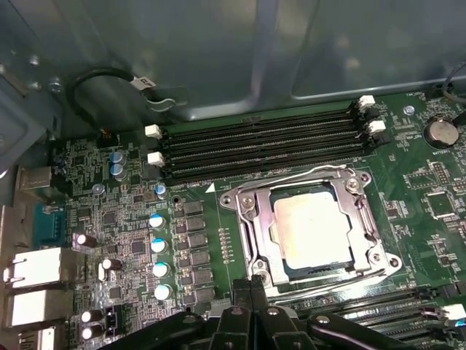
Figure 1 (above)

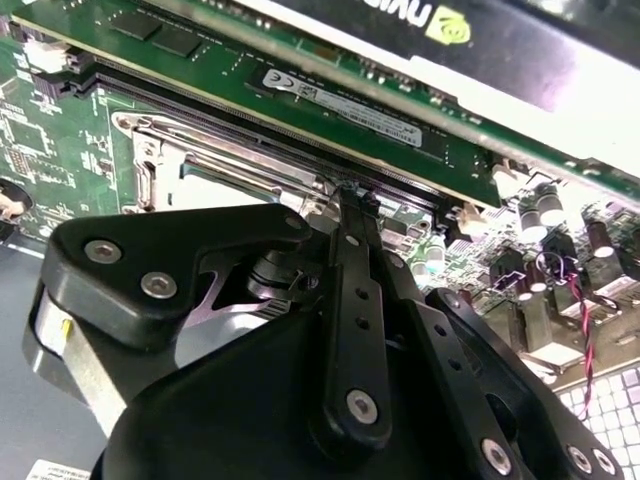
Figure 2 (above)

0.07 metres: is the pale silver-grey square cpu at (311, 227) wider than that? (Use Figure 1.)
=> nope
